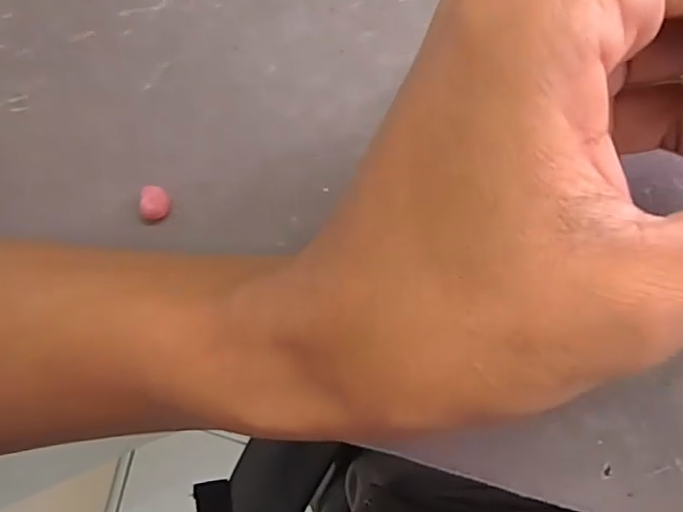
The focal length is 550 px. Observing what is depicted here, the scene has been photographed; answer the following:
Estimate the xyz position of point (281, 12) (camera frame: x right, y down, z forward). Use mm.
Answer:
(-18, -79, 183)

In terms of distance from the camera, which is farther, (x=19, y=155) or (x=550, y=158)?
(x=19, y=155)

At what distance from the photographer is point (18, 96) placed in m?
0.207

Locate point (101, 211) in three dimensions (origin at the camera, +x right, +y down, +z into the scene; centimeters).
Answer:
(-7.7, -1.5, 19.4)

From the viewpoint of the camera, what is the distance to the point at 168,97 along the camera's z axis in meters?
0.192

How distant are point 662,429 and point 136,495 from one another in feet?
3.868

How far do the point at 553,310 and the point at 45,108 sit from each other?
0.624 feet

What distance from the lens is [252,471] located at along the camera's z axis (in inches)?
17.12

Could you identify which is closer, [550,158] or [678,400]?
[550,158]

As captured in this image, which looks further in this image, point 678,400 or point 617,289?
point 678,400

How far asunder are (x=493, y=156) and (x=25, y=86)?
0.613ft

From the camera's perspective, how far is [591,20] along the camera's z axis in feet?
0.248

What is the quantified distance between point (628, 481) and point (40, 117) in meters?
0.222

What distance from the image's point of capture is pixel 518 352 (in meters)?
0.088

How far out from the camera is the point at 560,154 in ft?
0.271

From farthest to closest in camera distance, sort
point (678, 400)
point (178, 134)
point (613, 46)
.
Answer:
1. point (178, 134)
2. point (678, 400)
3. point (613, 46)

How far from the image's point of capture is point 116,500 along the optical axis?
110.5cm

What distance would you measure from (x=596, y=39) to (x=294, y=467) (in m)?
0.400

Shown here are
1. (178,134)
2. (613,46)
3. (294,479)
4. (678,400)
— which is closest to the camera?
(613,46)

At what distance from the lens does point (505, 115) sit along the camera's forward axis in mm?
81

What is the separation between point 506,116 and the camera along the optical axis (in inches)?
3.19

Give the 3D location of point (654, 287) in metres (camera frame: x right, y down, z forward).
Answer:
(0.048, 0.005, 0.079)

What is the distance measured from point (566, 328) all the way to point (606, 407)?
0.083 m
